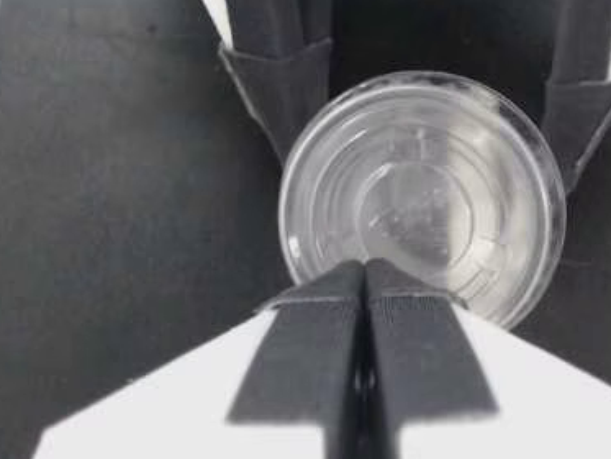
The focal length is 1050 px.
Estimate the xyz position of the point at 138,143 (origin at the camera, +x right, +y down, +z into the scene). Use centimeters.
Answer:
(-3.3, -1.7, 20.8)

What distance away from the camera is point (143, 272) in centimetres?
19.8

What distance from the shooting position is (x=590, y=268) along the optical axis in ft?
0.63

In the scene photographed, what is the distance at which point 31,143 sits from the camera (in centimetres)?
21.0

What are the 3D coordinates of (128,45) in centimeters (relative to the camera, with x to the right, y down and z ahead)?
(-3.6, -3.8, 21.7)

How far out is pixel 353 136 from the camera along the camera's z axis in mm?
151

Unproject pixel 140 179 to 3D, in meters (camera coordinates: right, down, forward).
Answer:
(-0.032, -0.010, 0.205)

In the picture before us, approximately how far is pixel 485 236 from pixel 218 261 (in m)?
0.07

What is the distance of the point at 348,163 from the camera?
0.15 m

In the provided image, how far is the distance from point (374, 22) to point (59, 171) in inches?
2.73

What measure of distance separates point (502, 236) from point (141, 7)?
10.7 centimetres

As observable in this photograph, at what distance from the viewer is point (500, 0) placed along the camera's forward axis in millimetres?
213

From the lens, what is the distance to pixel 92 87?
0.21 metres

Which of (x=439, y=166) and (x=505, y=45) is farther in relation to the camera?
(x=505, y=45)

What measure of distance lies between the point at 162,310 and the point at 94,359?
0.59 inches

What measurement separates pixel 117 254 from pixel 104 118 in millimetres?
29

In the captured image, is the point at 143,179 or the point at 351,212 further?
the point at 143,179

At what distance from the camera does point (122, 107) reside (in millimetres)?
211

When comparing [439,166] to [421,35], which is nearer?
[439,166]

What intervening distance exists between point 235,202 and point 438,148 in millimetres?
62

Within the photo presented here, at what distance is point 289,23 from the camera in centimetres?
16.1
